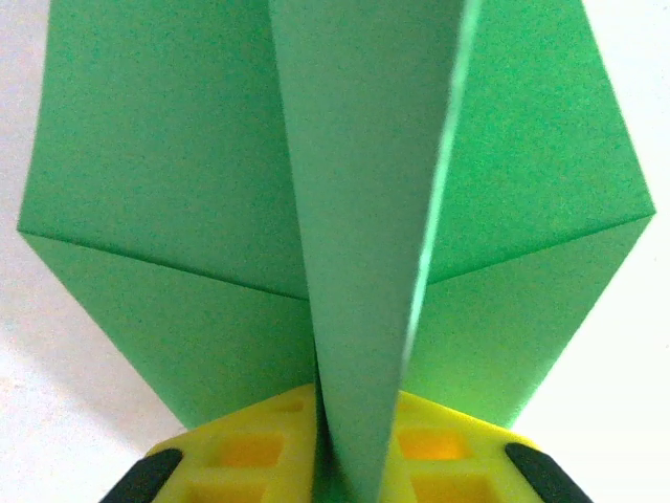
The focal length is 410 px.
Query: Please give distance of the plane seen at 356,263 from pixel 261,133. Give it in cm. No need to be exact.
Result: 4 centimetres
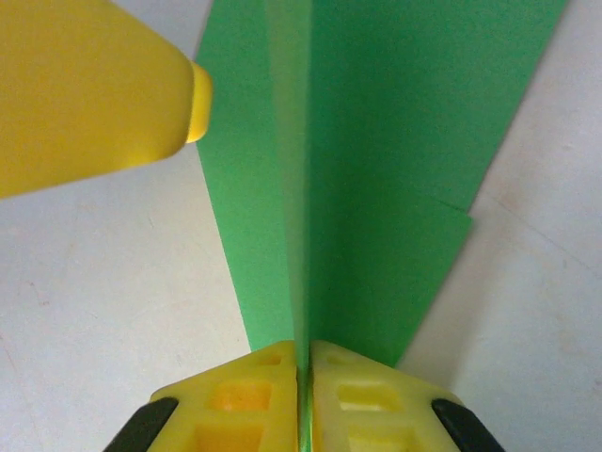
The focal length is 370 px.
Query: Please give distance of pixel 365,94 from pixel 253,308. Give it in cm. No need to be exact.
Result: 7 centimetres
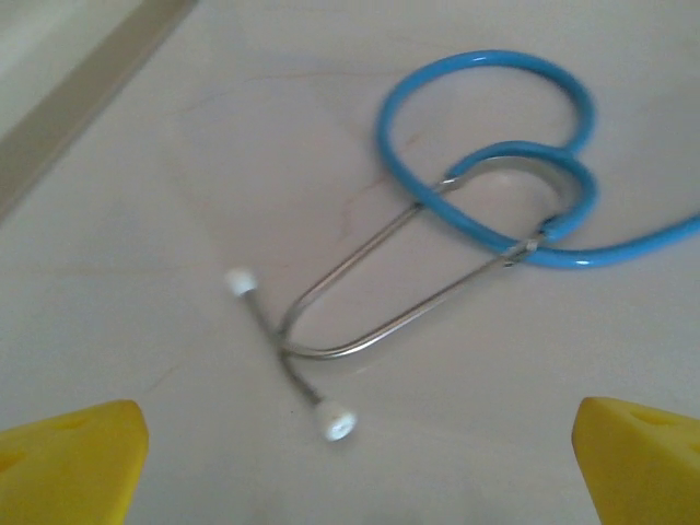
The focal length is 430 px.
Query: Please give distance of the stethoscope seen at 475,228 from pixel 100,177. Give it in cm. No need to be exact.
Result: 21 centimetres
